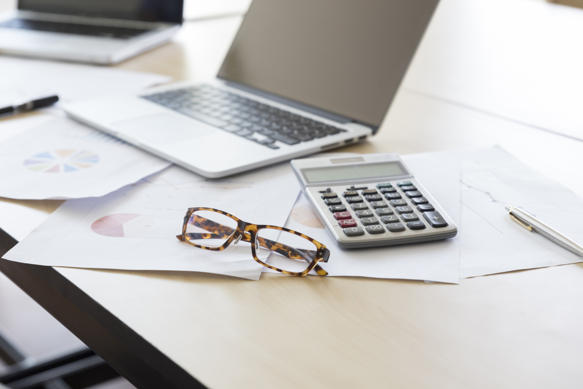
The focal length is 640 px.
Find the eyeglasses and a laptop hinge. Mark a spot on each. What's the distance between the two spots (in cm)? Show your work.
Eyeglasses: pixel (260, 237), depth ~ 56.0 cm
Laptop hinge: pixel (296, 104), depth ~ 82.7 cm
Gap across the image ~ 15.7 cm
Depth gap = 82.7 - 56.0 = 26.7 cm
Straight-line distance = sqrt(gap across the image**2 + depth gap**2) = sqrt(15.7**2 + 26.7**2) = 31.0 cm
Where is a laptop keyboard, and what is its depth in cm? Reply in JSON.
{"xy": [243, 115], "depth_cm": 79.7}
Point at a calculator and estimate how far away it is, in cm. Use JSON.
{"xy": [372, 201], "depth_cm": 59.5}
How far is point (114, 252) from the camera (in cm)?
55.1
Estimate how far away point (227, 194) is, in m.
0.645
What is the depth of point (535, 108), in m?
0.889
